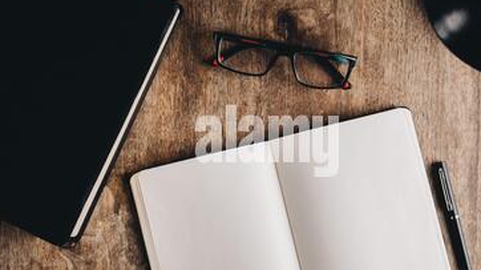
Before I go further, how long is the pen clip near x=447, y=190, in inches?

That's around 1.7 in.

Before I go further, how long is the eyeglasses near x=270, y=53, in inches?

That's around 5.4 in.

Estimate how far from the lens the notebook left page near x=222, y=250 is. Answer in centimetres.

Looks like 78.5 cm.

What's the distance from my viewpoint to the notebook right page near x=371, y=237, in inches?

Somewhere near 31.3 in.

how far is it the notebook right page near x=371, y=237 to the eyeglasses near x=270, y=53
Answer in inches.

That's roughly 8.1 in.

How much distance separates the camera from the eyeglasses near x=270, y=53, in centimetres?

80.8 cm.

